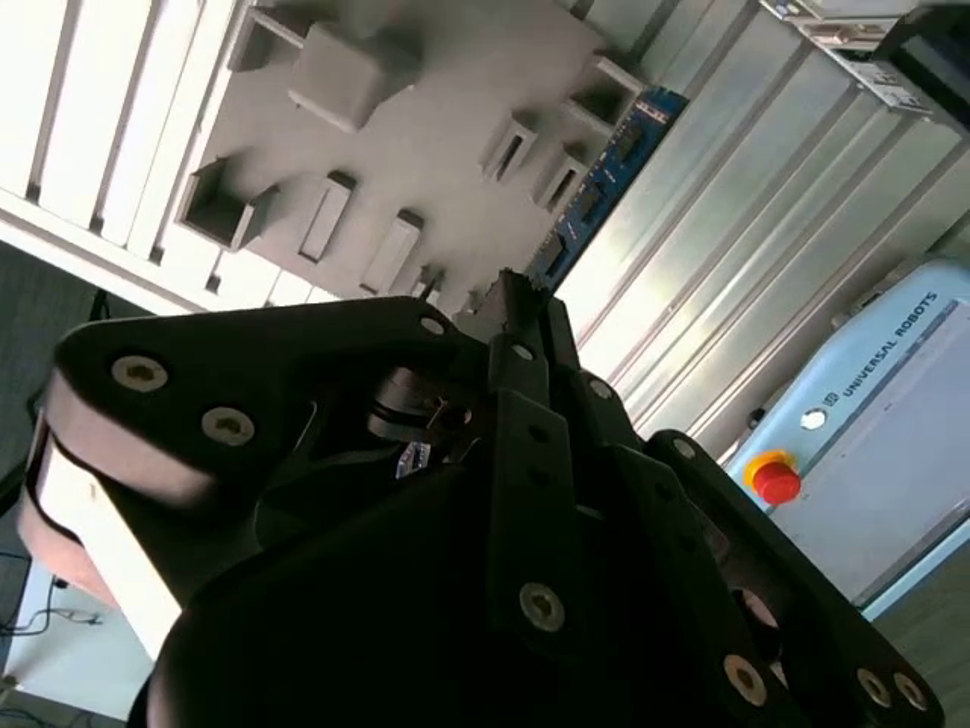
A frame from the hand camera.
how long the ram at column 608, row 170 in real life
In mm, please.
58 mm
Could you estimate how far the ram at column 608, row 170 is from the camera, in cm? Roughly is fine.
16 cm
